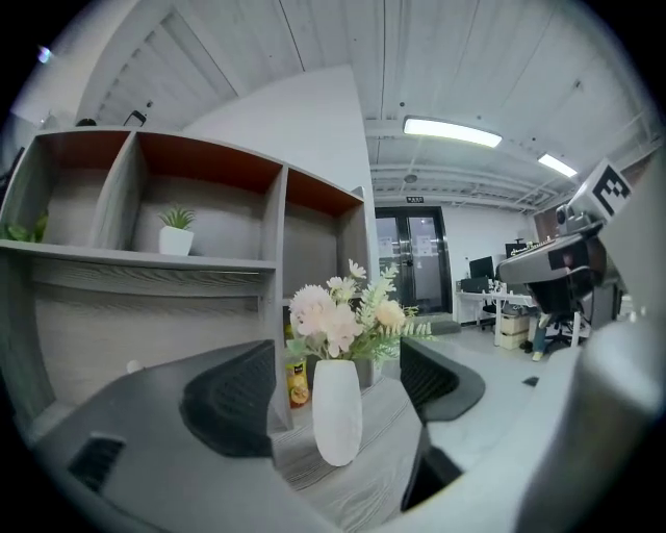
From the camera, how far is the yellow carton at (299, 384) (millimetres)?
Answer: 319 mm
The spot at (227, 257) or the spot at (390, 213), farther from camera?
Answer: the spot at (390, 213)
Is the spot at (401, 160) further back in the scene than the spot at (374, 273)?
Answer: yes
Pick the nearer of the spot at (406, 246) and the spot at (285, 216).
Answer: the spot at (285, 216)
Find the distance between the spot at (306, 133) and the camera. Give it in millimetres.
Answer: 650 mm
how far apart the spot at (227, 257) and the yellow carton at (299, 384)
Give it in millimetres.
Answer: 344 mm
